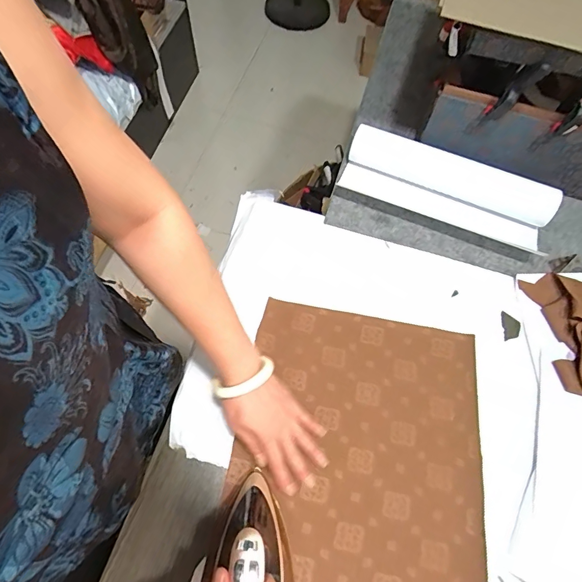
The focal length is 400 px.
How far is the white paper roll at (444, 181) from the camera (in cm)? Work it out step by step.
Endpoints: (352, 143), (557, 212)
Physical size ≈ 39.1 cm
Size in the image = √((557 − 352)² + (212 − 143)²) = 216 px
Distance from the camera = focal length × physical size ÷ size in the image = 400 × 39.1 ÷ 216 = 72.4 cm
